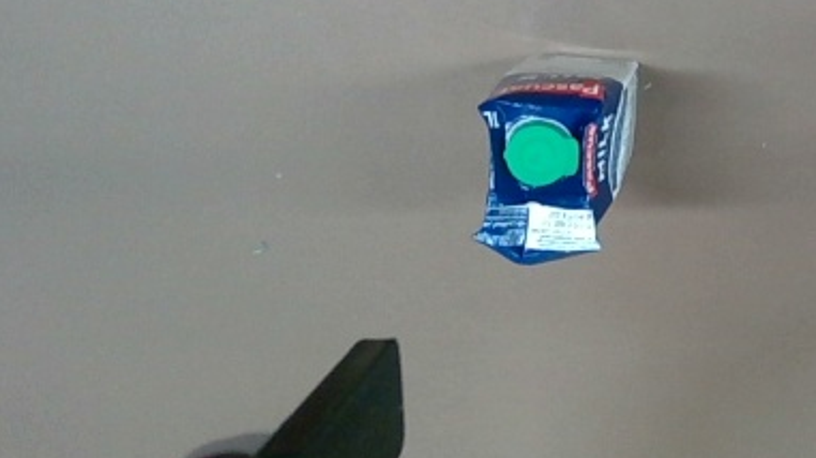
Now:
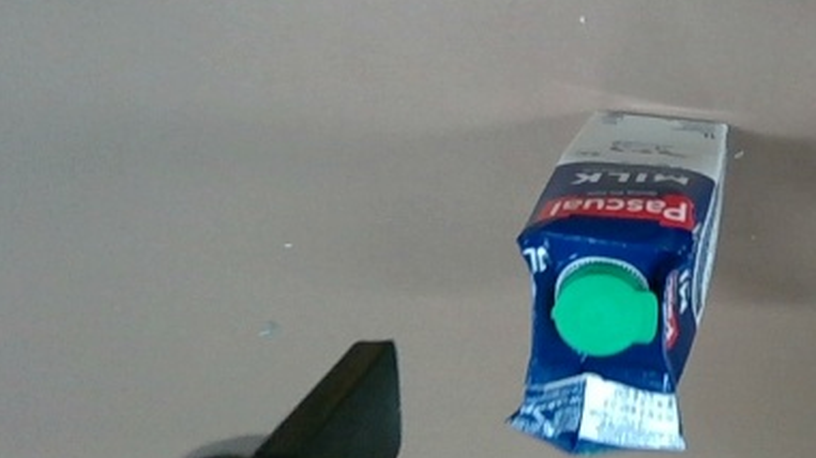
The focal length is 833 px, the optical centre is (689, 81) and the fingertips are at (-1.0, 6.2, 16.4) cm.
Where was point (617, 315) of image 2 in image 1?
[551, 155]
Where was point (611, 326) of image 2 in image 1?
[546, 163]
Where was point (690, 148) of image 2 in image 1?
[607, 70]
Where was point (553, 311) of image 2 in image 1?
[505, 154]
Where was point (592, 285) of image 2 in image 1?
[532, 134]
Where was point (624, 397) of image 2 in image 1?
[556, 216]
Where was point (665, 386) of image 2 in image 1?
[584, 205]
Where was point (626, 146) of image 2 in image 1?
[557, 67]
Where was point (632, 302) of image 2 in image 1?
[561, 146]
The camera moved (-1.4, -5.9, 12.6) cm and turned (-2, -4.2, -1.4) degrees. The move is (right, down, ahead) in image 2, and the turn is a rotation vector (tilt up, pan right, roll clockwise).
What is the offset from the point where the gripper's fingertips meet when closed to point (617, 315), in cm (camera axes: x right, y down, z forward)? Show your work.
Match in image 1: (551, 155)
Lens distortion: small
Corrected for the turn = (551, 155) rotated by (2, 4.2, 1.4) degrees = (612, 123)
Disparity in y = 123 - 315 = -192 px
Pixels from centre = 123 - 81 = 42 px
Depth = (focal length * move down - pixels from centre * move ahead) / disparity = (833 * (-5.9) - 42 * 12.6) / (-192) = (-4914.7 - 529.2) / (-192) = -5443.9 / (-192) = 28.4 cm
Right of the camera = (x - centre x) * depth / focal length = (617 - 689) * 28.4 / 833 = -2.5 cm
Down from the camera = (y - centre y) * depth / focal length = (315 - 81) * 28.4 / 833 = 8.0 cm
From the fingertips = (right, down, depth) - fingertips = (-2.5, 8.0, 28.4) - (-1.0, 6.2, 16.4) = (-1.5, 1.8, 12.0) cm
Is that point where the fingertips would close? no
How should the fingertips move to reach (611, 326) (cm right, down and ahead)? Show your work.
Match in image 1: (546, 163)
Lens distortion: small
Corrected for the turn = (546, 163) rotated by (2, 4.2, 1.4) degrees = (607, 130)
Disparity in y = 130 - 326 = -196 px
Pixels from centre = 130 - 81 = 49 px
Depth = (focal length * move down - pixels from centre * move ahead) / disparity = (833 * (-5.9) - 49 * 12.6) / (-196) = (-4914.7 - 617.4) / (-196) = -5532.1 / (-196) = 28.2 cm
Right of the camera = (x - centre x) * depth / focal length = (611 - 689) * 28.2 / 833 = -2.6 cm
Down from the camera = (y - centre y) * depth / focal length = (326 - 81) * 28.2 / 833 = 8.3 cm
From the fingertips = (right, down, depth) - fingertips = (-2.6, 8.3, 28.2) - (-1.0, 6.2, 16.4) = (-1.6, 2.1, 11.8) cm
Is that point where the fingertips would close? no
